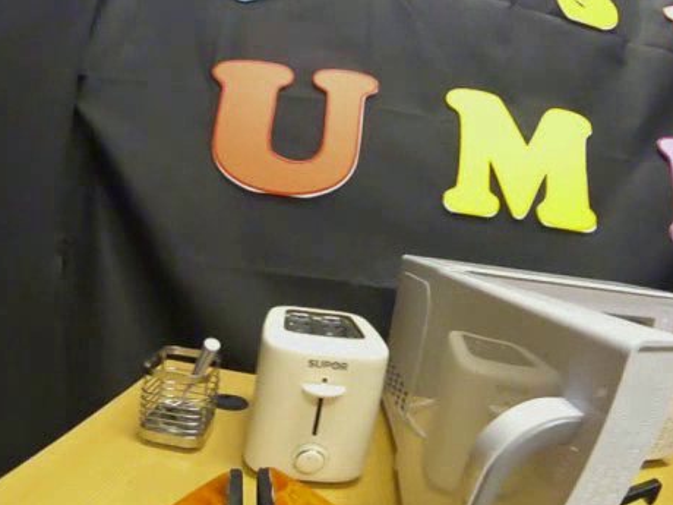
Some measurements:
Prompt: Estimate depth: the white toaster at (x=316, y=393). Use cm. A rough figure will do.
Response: Approx. 36 cm

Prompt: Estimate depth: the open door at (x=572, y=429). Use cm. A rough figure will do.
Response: Approx. 13 cm

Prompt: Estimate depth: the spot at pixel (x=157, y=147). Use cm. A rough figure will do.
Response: Approx. 76 cm

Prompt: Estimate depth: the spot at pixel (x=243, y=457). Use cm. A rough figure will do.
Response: Approx. 41 cm

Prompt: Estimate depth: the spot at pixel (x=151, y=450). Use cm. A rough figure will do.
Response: Approx. 38 cm

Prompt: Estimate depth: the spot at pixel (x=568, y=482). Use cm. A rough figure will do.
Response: Approx. 12 cm

